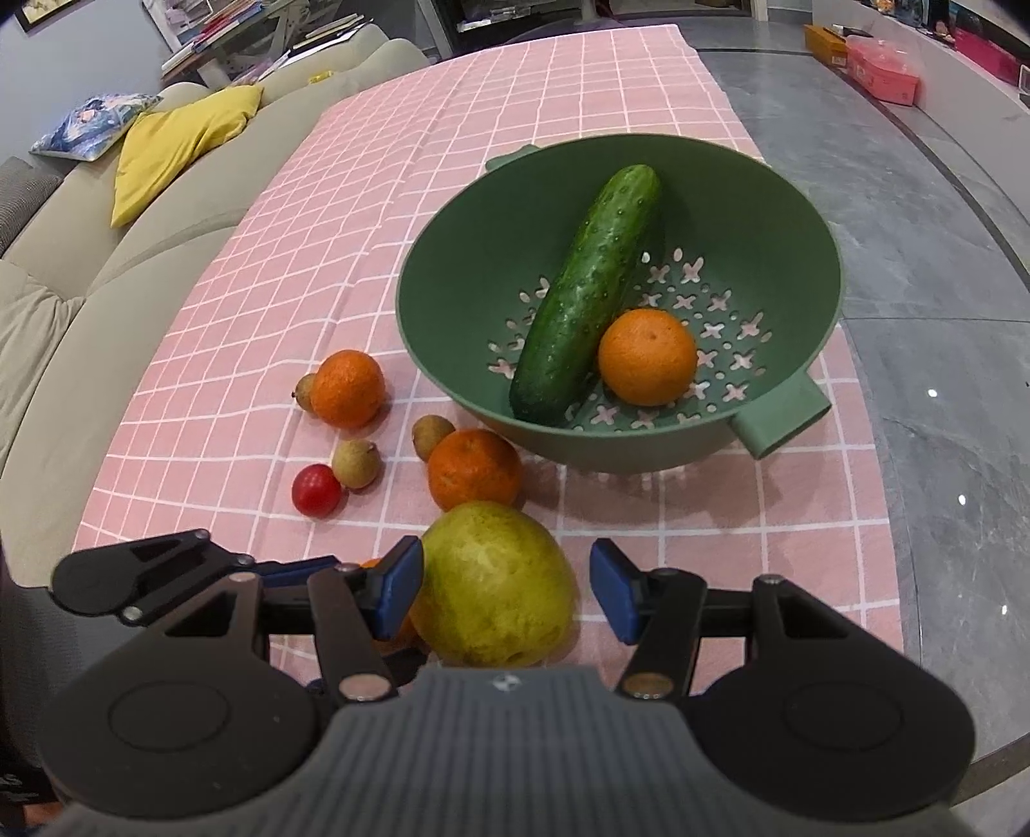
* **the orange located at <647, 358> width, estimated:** 1.8 inches
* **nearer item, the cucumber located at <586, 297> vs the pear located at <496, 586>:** the pear
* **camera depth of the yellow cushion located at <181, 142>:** 32.3 inches
